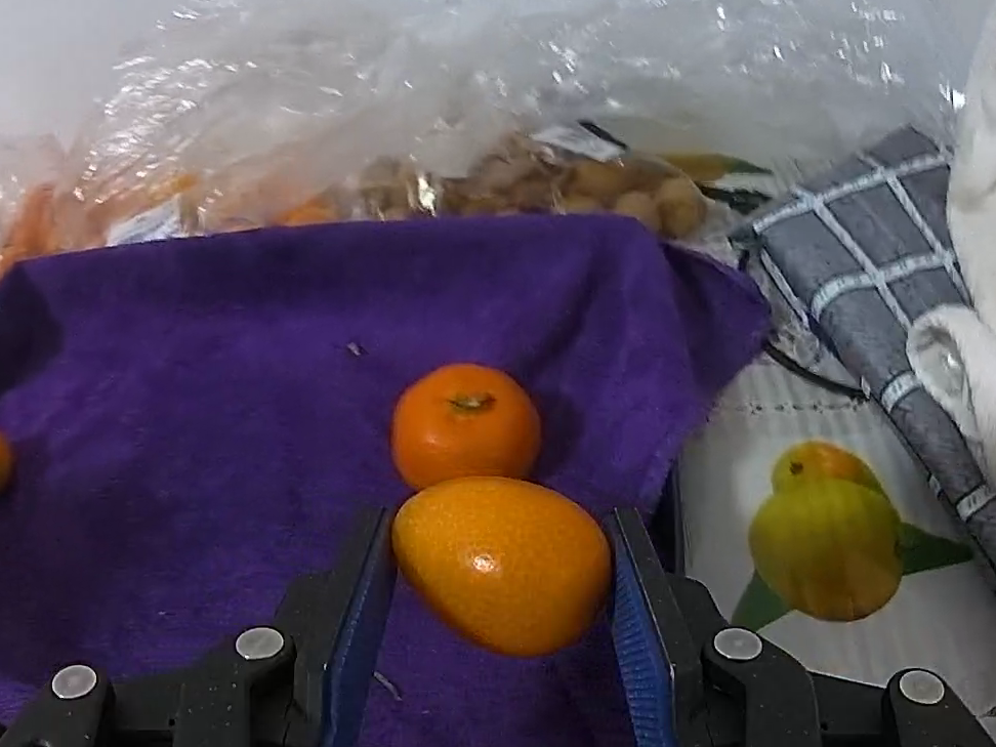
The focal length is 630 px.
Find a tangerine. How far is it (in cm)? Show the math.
Pixel: (465, 417)
Edges: (391, 431), (538, 415)
Span in pixels = sqrt((538 - 391)^2 + (431 - 415)^2) = 148 px
True span: about 4.2 cm
Depth = focal length * true span / span in pixels = 630 * 4.2 / 148 = 17.9 cm
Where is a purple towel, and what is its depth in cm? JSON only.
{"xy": [192, 403], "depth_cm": 22.9}
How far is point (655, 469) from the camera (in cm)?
15.4
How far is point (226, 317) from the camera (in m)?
0.260
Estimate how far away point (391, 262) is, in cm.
24.3
